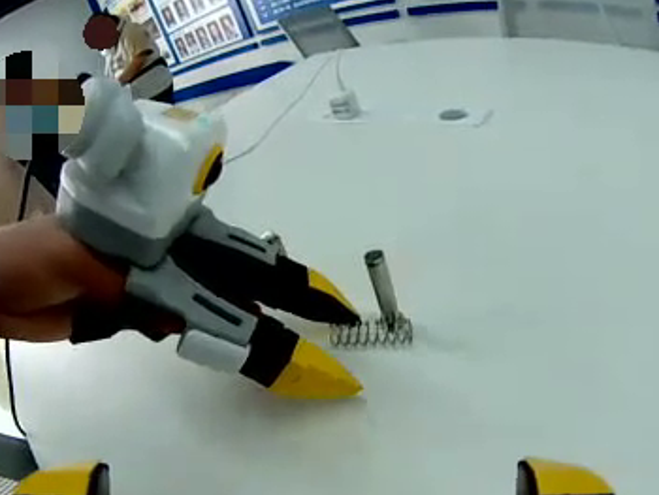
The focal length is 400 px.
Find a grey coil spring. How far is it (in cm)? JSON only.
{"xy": [375, 332], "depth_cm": 24.8}
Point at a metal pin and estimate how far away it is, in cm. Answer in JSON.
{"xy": [375, 262], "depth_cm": 21.2}
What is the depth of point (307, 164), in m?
0.47
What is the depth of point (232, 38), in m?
2.71
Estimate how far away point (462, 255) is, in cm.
27.4
